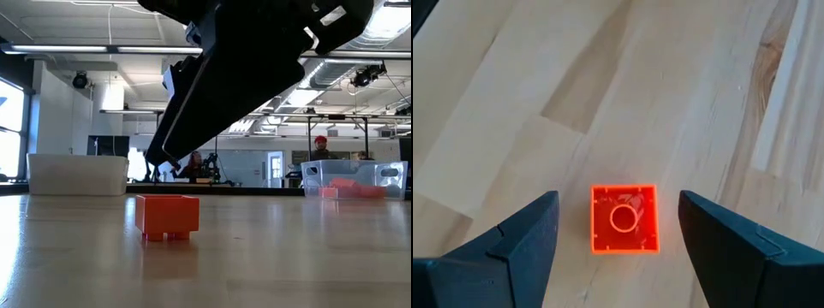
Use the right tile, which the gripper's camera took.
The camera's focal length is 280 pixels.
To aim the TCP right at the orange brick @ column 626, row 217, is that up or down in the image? down
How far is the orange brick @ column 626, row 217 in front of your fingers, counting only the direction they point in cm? 1.7
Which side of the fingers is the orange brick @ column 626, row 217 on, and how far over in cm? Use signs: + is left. -0.3
